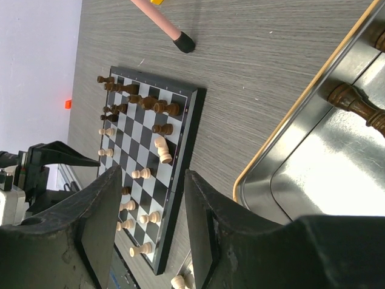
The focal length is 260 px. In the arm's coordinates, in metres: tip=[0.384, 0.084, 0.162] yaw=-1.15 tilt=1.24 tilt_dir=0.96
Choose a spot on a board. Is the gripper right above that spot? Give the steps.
Board: pixel (183, 143)
Going straight down, the gripper lands at: (291, 170)
Gap right in the picture ≈ -0.137 m
Gap up in the picture ≈ 0.031 m
Picture right, in the arm's axes = (cos(yaw), sin(yaw)) = (cos(-1.15), sin(-1.15)) = (0.408, -0.913)
Picture up, in the arm's axes = (-sin(yaw), cos(yaw)) = (0.913, 0.408)
Move = gap right * picture right + gap up * picture up = -0.137 * (0.408, -0.913) + 0.031 * (0.913, 0.408) = (-0.028, 0.138) m
New position = tip + move = (0.384, 0.084) + (-0.028, 0.138) = (0.356, 0.222) m
Length of the move = sqrt((-0.028)^2 + 0.138^2) = 0.141 m
Lined up (within 0.02 m)? 0.141 >= 0.02, so no
